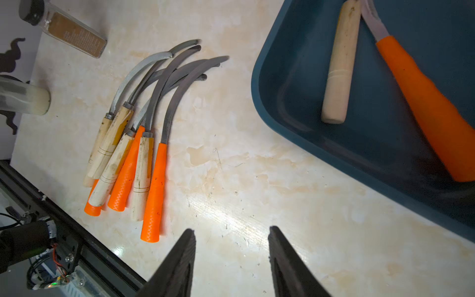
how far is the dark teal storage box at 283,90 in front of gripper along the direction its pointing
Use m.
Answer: Looking down the gripper's axis, the fingertips are behind the dark teal storage box at 283,90 by 0.161 m.
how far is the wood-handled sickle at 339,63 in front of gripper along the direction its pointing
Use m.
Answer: Looking down the gripper's axis, the fingertips are behind the wood-handled sickle at 339,63 by 0.135 m.
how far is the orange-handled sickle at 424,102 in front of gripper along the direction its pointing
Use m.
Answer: Looking down the gripper's axis, the fingertips are behind the orange-handled sickle at 424,102 by 0.098 m.
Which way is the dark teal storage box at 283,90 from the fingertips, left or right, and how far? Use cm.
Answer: I need to move sideways to line up with the dark teal storage box at 283,90, and the move is 6.4 cm to the right.
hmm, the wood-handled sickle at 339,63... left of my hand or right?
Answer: The wood-handled sickle at 339,63 is positioned to the gripper's right.
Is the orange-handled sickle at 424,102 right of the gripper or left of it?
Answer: To line up with the orange-handled sickle at 424,102, the gripper must shift right.
